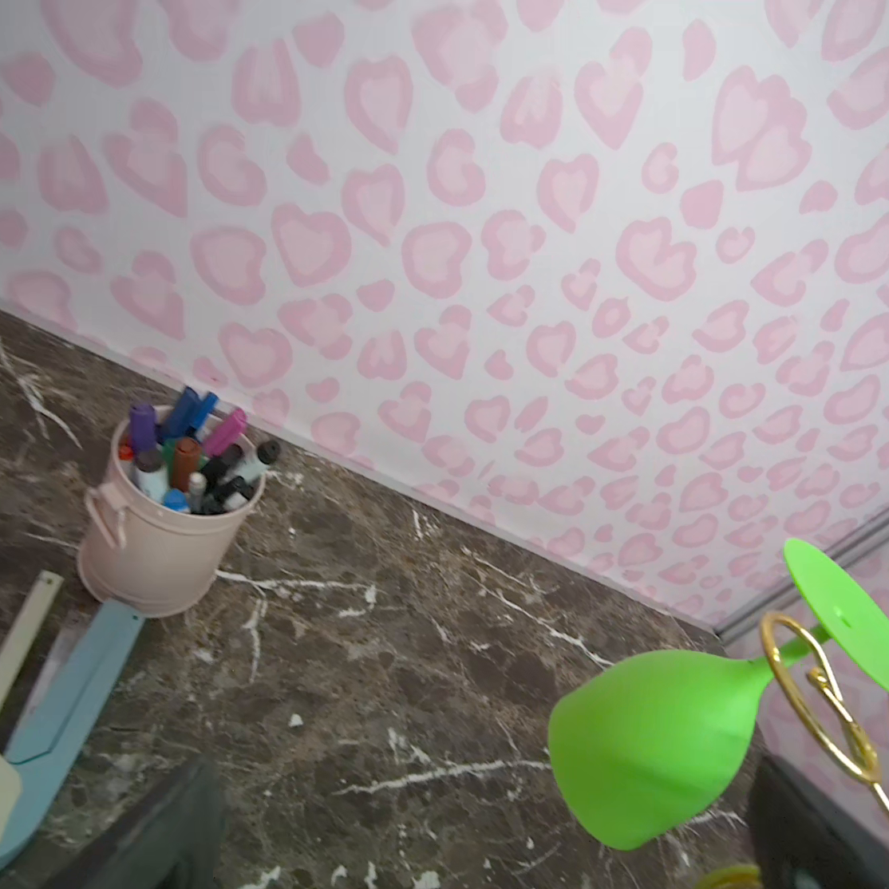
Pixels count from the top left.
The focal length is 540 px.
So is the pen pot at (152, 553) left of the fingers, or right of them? left
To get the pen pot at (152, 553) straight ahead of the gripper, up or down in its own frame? down
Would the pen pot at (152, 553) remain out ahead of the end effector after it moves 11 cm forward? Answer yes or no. yes
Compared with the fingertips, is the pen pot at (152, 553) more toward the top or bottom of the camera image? top
